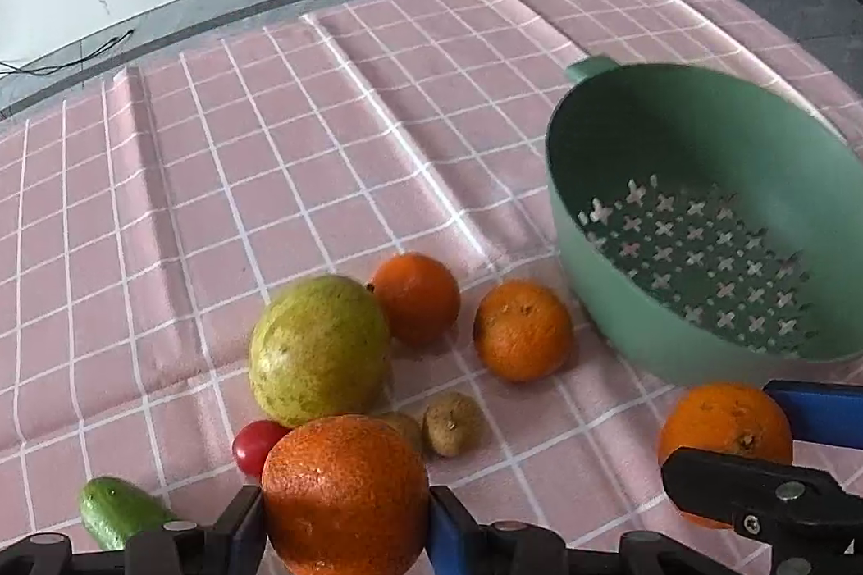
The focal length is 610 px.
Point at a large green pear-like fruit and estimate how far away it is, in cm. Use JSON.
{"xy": [317, 353], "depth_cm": 23.7}
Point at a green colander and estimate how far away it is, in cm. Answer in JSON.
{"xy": [728, 239], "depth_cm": 30.7}
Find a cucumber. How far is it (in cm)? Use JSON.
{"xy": [117, 509], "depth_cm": 23.6}
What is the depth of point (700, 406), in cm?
15.3
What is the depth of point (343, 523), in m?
0.13
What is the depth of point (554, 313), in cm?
25.6
